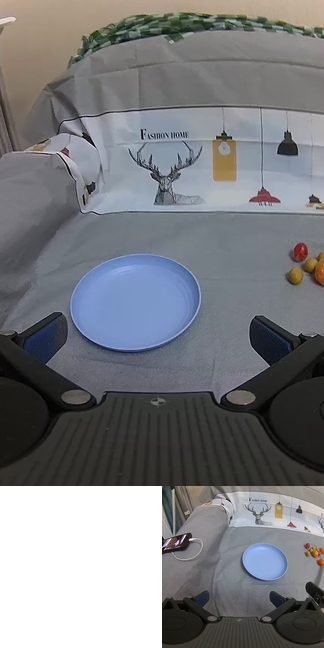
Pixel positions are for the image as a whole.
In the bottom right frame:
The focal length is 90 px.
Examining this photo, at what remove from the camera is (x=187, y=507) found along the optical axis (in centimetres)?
61.7

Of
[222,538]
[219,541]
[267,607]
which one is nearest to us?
[267,607]

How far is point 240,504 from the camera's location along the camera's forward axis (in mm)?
545

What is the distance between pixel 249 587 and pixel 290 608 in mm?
268

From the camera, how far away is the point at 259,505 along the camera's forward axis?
1.791 feet

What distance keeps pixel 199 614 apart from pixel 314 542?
69.2cm

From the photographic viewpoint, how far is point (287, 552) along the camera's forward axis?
434 mm

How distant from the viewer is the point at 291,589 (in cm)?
32.4

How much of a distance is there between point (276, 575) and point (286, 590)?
0.075m

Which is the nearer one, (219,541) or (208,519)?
(208,519)

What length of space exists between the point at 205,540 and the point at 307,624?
1.109 feet

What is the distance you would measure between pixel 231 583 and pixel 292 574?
0.257 m

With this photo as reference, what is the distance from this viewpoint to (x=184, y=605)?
0.255 ft

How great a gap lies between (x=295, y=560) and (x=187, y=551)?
456mm

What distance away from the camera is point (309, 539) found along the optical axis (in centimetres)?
49.2

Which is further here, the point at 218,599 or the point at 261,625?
the point at 218,599

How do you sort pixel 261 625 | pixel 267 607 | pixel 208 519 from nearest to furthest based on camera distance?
pixel 261 625 < pixel 267 607 < pixel 208 519

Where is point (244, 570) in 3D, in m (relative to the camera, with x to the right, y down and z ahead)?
(0.007, 0.012, 0.377)

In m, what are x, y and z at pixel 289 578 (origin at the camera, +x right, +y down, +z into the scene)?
(0.193, 0.046, 0.352)

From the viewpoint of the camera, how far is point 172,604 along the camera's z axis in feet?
0.217

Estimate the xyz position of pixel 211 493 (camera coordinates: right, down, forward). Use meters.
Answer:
(-0.234, -0.568, 0.517)

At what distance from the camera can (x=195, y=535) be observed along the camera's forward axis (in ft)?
0.939

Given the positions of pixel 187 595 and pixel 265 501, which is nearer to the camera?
pixel 187 595
